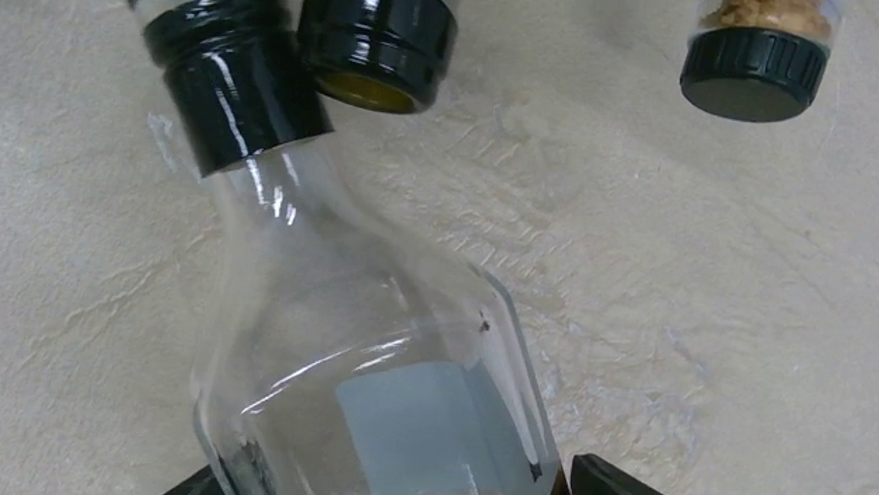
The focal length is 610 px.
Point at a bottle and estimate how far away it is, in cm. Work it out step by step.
Position in the image: (770, 13)
Endpoints: (699, 21), (828, 55)
Span in the image = √((828 - 699)² + (55 - 21)²) = 133 px
True span ≈ 2.8 cm
Depth = focal length · true span / span in the image = 610 · 2.8 / 133 = 12.8 cm
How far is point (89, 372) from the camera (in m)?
0.155
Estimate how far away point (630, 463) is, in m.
0.211
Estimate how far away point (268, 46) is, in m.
0.109
